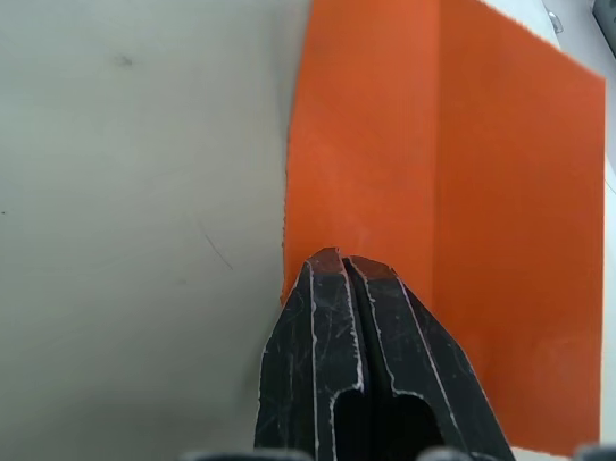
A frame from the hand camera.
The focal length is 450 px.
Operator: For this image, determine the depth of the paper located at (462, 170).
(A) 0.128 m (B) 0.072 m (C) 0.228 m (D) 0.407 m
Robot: (A)
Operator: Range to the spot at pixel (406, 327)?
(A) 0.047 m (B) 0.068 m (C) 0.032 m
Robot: (B)
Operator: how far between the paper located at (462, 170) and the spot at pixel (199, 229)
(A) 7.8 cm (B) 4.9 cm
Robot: (A)
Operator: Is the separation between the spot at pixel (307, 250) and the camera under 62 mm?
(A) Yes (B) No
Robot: (B)
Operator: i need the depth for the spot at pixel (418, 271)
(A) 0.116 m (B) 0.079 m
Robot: (A)
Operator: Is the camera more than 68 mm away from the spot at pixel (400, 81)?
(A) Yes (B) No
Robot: (A)
